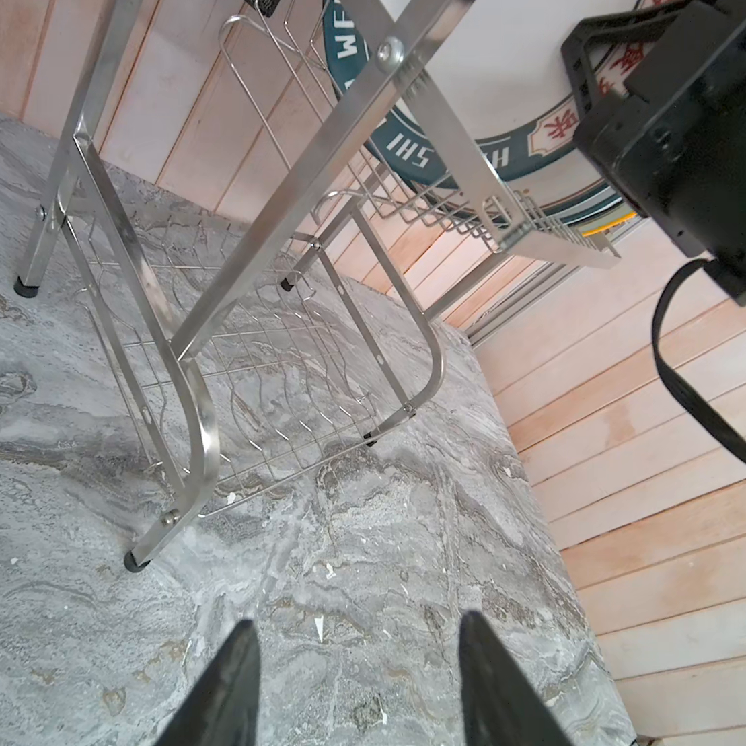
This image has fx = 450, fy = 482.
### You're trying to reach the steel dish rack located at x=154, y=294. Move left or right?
left

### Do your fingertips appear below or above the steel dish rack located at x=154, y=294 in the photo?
below

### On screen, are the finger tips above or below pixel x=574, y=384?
below

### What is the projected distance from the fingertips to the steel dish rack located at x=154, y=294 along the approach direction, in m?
0.188 metres

